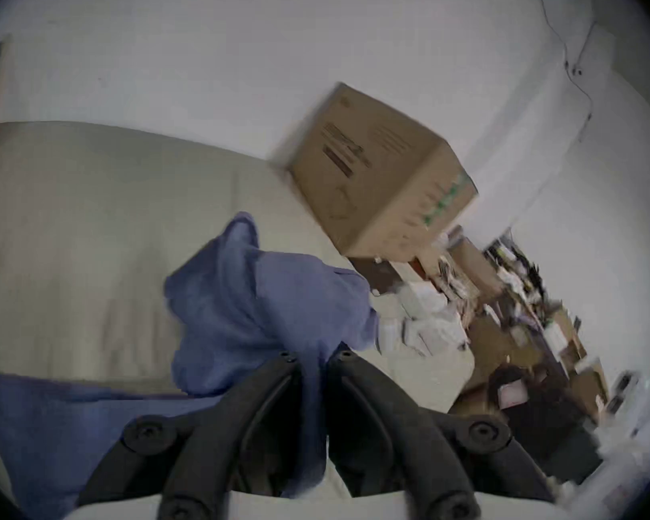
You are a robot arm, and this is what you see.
Along the optical axis, pixel [460, 280] is offset behind pixel [303, 217] by 46 cm.
Along the camera's viewing axis, pixel [125, 306] is 26 cm out.
From pixel [162, 290] to pixel [492, 213] it is 296 cm.
The depth of pixel [492, 213] is 217 cm.
Pixel [142, 115] lies at roughly 54 cm from the camera.
The distance from the camera to pixel [162, 290] is 32 cm.
